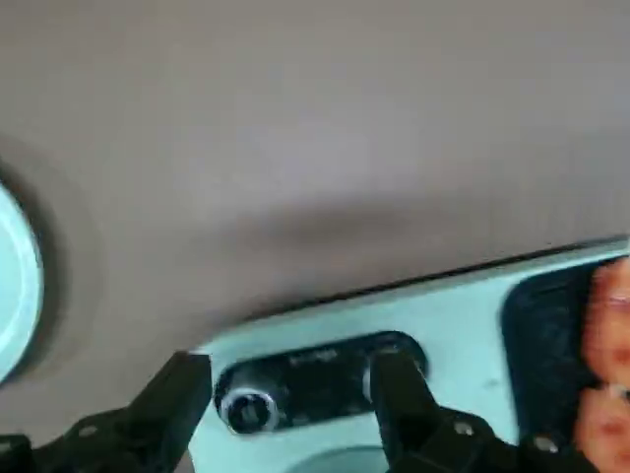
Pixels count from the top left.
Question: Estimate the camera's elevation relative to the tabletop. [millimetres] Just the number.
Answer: 279

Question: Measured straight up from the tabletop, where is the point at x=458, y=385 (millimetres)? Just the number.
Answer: 56

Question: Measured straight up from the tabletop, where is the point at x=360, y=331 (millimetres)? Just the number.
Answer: 56

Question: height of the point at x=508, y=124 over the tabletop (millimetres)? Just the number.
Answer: 0

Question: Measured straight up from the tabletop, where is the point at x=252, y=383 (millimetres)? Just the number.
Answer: 67

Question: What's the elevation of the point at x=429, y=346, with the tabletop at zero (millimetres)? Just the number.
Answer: 56

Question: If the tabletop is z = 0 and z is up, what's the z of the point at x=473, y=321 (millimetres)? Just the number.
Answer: 56

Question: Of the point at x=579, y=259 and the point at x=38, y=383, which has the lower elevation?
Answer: point at x=38, y=383

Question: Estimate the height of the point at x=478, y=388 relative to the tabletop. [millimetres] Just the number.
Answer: 56

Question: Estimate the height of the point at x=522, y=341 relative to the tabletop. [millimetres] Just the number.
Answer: 55

